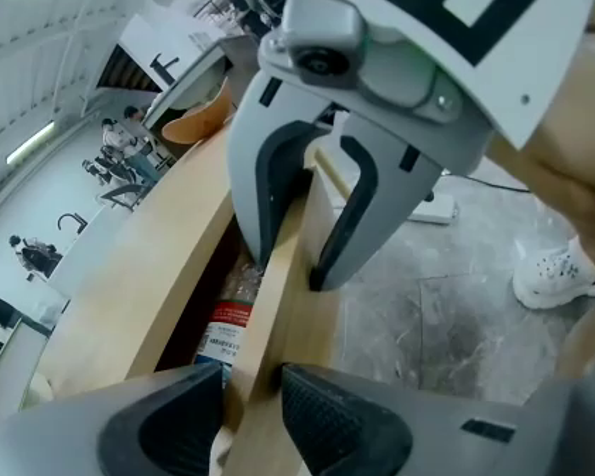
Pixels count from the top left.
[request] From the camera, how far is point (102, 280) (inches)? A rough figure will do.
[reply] Depth: 9 in.
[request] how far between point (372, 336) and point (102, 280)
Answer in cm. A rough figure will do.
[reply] Roughly 55 cm in a straight line.
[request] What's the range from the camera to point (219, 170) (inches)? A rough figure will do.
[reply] Somewhere near 9 in.
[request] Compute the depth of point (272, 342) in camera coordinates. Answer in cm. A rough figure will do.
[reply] It's roughly 10 cm from the lens.
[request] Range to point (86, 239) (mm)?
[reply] Roughly 1040 mm from the viewpoint.
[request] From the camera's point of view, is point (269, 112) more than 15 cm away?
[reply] no
